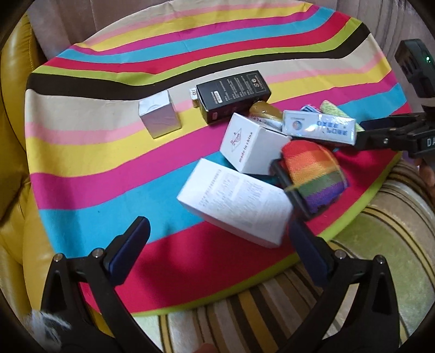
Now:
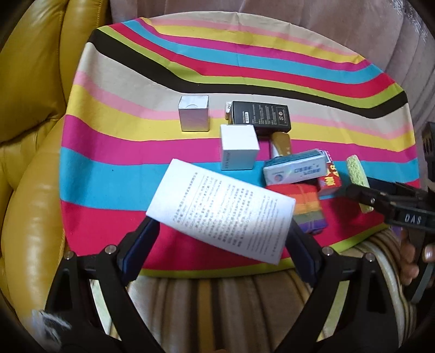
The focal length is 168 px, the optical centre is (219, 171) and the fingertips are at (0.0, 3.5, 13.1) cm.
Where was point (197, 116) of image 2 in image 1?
[163, 116]
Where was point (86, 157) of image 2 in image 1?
[66, 210]
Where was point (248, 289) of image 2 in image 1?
[294, 283]
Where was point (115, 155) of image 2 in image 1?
[95, 195]
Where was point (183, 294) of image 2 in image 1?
[228, 317]
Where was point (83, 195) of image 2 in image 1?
[81, 251]
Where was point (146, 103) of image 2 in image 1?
[106, 125]
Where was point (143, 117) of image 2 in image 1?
[109, 141]
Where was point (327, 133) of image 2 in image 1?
[305, 85]
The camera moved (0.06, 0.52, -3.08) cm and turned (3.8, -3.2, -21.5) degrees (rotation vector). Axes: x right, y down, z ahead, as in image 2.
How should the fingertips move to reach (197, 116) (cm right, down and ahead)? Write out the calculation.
Match in image 1: (163, 116)
Lens distortion: small
With the camera's turn undone = (163, 116) rotated by (-3.8, 3.2, 21.5) degrees = (195, 114)
Shift in x = 195 - 197 = -2 px, too small to triangulate
Depth by eye: about 21.5 cm
Right of the camera: about -2.9 cm
Down from the camera: about -7.3 cm
From the fingertips = (right, down, depth) - fingertips = (-2.9, -7.3, 21.5) - (0.0, 3.5, 13.1) = (-2.9, -10.8, 8.4) cm
Between the fingers? no
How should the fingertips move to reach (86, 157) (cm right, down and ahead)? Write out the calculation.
Match in image 1: (66, 210)
Lens distortion: too large to triangulate
Depth by eye: about 17.0 cm
Right of the camera: about -17.6 cm
Down from the camera: about -1.8 cm
From the fingertips = (right, down, depth) - fingertips = (-17.6, -1.8, 17.0) - (0.0, 3.5, 13.1) = (-17.6, -5.3, 3.9) cm
Between the fingers? no
